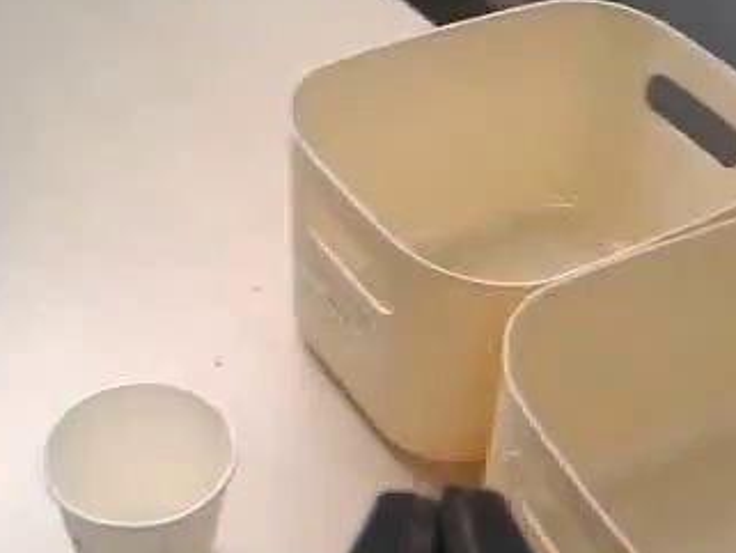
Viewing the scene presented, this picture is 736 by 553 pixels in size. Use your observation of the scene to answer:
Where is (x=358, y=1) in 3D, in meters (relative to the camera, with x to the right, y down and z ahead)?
(-0.007, -0.216, 0.889)

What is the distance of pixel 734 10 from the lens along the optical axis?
3.027ft

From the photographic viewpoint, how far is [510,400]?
41.5 centimetres

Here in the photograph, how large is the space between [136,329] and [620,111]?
0.304 meters

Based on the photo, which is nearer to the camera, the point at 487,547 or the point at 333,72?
the point at 487,547

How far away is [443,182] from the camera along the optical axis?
0.640 meters

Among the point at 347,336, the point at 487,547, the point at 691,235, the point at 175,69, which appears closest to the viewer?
the point at 487,547

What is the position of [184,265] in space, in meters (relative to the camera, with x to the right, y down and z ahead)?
(-0.104, -0.007, 0.655)

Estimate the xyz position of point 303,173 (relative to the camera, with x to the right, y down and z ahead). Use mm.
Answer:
(-29, -48, 524)

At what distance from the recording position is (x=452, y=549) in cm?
10.1

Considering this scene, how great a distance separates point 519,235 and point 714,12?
37.7cm

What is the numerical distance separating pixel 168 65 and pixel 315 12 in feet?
0.435

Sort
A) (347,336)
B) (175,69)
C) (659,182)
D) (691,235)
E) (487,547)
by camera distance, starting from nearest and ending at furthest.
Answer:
(487,547)
(691,235)
(347,336)
(659,182)
(175,69)

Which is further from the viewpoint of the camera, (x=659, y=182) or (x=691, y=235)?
(x=659, y=182)

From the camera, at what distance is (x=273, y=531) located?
1.738 feet

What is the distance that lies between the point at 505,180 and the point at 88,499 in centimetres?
31.3

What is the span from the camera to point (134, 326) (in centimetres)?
61.6

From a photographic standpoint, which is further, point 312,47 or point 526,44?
point 312,47

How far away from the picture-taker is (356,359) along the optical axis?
555 mm

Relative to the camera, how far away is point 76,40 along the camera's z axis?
0.811 meters

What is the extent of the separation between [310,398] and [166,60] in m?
0.322

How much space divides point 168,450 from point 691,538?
0.254m

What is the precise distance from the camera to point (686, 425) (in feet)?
1.863
